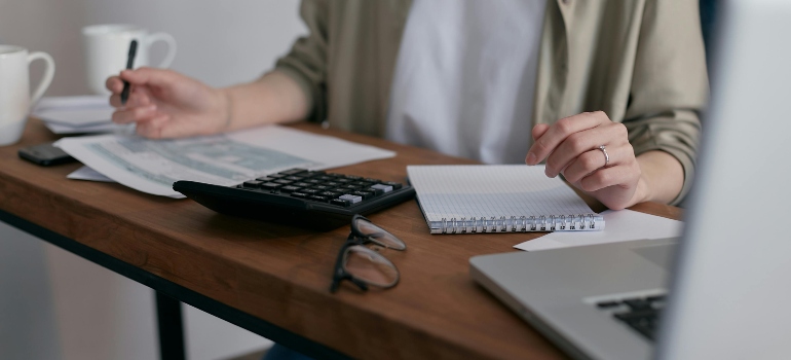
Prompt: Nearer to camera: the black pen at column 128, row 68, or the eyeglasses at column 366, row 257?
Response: eyeglasses

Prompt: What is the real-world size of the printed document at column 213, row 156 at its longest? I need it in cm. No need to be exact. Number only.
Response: 34

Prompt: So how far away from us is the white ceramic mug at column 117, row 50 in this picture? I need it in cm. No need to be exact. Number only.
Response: 131

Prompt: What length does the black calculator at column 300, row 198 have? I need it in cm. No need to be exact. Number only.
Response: 19

